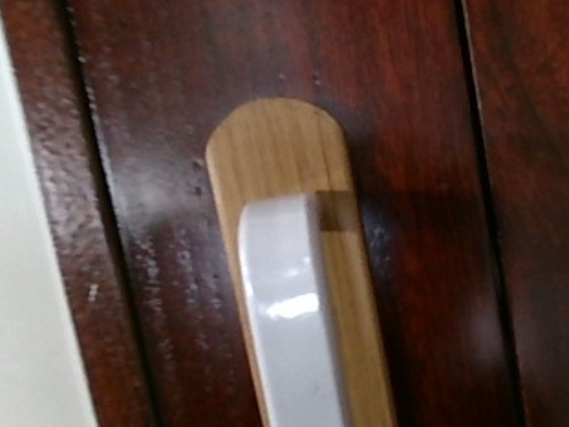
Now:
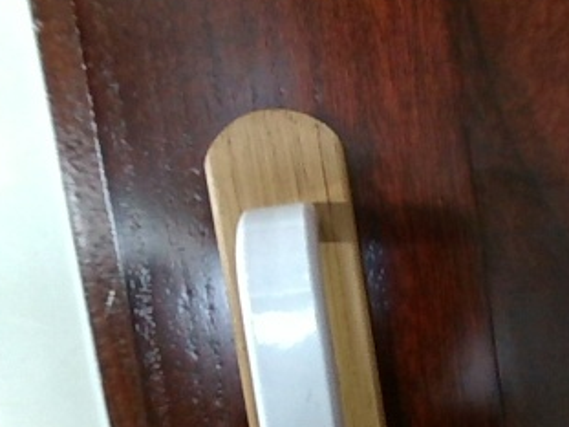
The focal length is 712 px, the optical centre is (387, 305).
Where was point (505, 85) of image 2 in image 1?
[522, 41]
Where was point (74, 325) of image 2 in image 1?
[55, 322]
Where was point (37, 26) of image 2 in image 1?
out of view
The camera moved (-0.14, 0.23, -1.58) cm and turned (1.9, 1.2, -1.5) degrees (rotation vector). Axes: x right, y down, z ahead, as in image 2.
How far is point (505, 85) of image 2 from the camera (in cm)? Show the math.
In image 1: (522, 41)
Lens distortion: small
With the camera's turn undone = (522, 41) rotated by (-1.9, -1.2, 1.5) degrees = (512, 72)
Shift in y = 72 - 85 = -13 px
Pixels from centre = 72 - 305 = -233 px
Depth = (focal length · move down - pixels from centre · move ahead) / shift = (712 · 0.23 - (-233) · (-1.58)) / (-13) = (163.76 - 368.14) / (-13) = -204.38 / (-13) = 15.7 cm
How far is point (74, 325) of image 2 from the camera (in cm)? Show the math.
In image 1: (55, 322)
Lens distortion: small
With the camera's turn undone = (55, 322) rotated by (-1.9, -1.2, 1.5) degrees = (36, 337)
Shift in x = 36 - 74 = -38 px
Pixels from centre = 36 - 387 = -351 px
Depth = (focal length · move right - pixels from centre · move ahead) / shift = (712 · (-0.14) - (-351) · (-1.58)) / (-38) = (-99.68 - 554.58) / (-38) = -654.26 / (-38) = 17.2 cm
